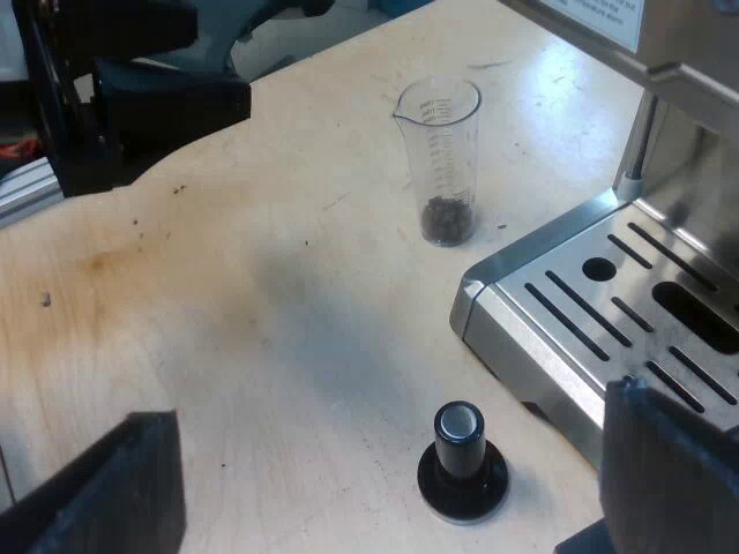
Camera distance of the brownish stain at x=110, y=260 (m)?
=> Approximately 0.547 metres.
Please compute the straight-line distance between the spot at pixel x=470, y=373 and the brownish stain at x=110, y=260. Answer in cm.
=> I'd say 29.4 centimetres.
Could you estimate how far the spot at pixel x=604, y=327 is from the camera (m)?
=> Roughly 0.388 metres from the viewpoint.
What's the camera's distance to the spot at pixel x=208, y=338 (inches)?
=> Somewhere near 19.1 inches.
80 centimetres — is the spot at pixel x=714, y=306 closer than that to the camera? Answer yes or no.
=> Yes.
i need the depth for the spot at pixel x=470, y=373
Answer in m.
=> I'd estimate 0.443 metres.
